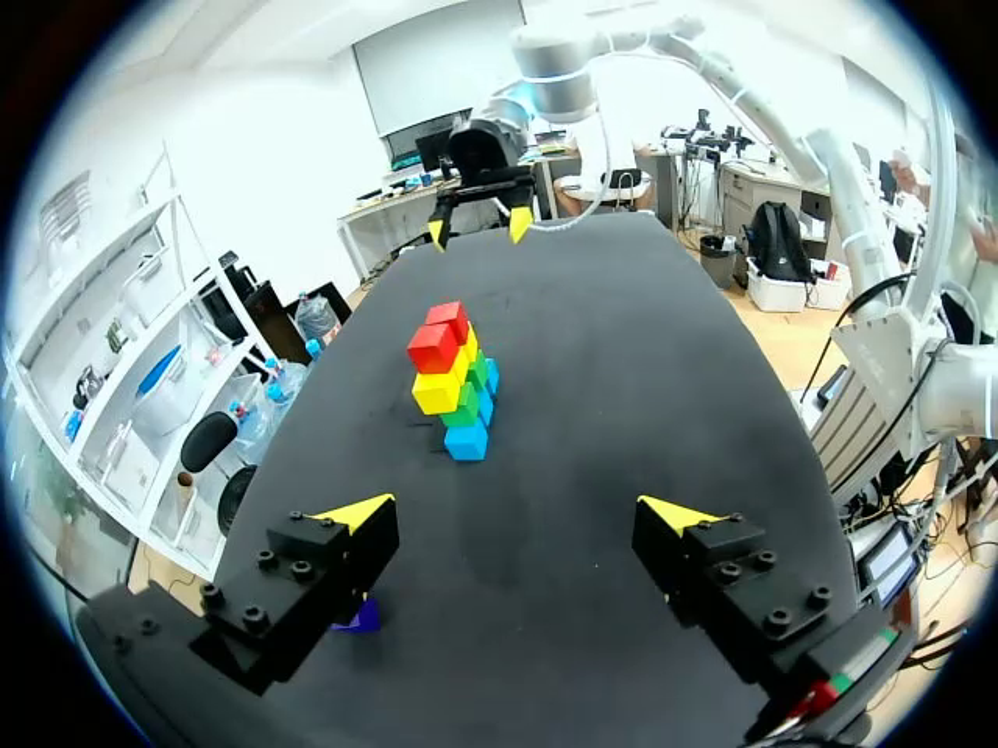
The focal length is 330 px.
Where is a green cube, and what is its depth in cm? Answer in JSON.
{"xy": [465, 413], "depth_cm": 29.1}
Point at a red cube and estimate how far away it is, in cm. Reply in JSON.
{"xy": [431, 349], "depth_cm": 25.7}
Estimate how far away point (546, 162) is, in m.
2.179
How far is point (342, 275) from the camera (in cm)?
258.3
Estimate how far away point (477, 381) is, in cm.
32.3
